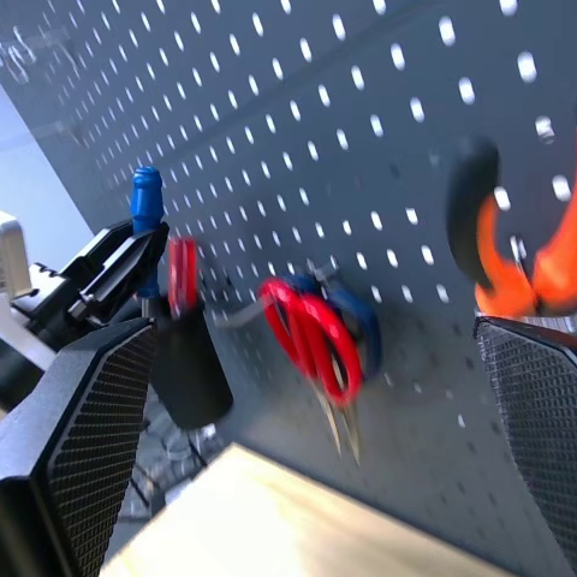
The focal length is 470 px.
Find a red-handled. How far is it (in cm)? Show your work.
Position in the image: (182, 273)
Edge pixels: (168, 276), (198, 276)
Apparent size = 198 - 168 = 30 px
Physical size ≈ 2.5 cm
Distance = focal length * physical size / apparent size = 470 * 2.5 / 30 = 39.2 cm
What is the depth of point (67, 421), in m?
0.066
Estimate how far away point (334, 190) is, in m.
0.259
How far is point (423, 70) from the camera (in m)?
0.191
